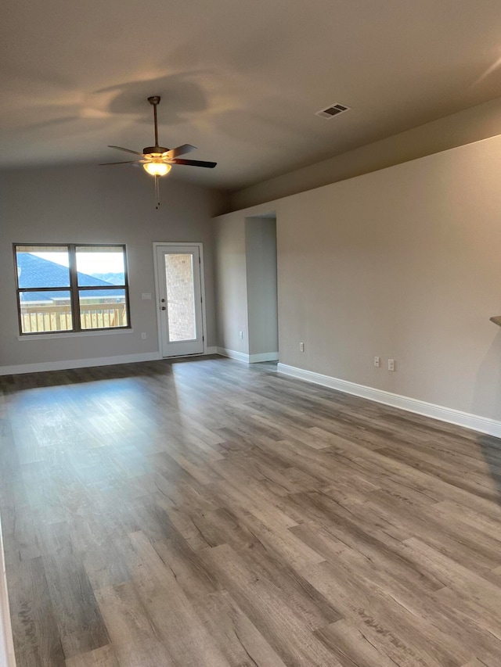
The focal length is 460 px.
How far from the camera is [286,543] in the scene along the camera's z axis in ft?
7.98

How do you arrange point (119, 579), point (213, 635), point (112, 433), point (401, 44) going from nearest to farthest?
point (213, 635), point (119, 579), point (401, 44), point (112, 433)

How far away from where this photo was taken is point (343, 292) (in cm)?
549

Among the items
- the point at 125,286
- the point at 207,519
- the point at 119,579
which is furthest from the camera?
the point at 125,286

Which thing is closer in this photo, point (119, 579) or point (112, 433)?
point (119, 579)

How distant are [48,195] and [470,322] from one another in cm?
634

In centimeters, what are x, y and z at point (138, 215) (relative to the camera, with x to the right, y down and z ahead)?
(-192, -204, 791)

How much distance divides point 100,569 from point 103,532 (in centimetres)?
35

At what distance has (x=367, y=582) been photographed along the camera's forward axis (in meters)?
2.09

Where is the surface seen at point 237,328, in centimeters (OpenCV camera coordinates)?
(-22, -8, 798)

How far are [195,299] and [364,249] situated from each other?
4.15m

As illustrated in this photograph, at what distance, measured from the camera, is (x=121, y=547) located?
244 cm

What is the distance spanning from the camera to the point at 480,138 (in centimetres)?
420

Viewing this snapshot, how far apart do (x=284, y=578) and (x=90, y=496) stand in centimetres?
152

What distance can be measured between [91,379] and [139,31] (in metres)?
4.79

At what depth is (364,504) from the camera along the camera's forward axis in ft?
9.22

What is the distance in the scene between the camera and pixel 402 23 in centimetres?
307

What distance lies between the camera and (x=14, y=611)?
1971 mm

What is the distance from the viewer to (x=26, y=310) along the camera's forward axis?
7.25m

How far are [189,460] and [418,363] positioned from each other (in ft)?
8.10

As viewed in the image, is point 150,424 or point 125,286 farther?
point 125,286

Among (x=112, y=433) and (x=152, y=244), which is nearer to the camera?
(x=112, y=433)

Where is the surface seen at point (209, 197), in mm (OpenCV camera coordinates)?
(-764, -2533, 8539)
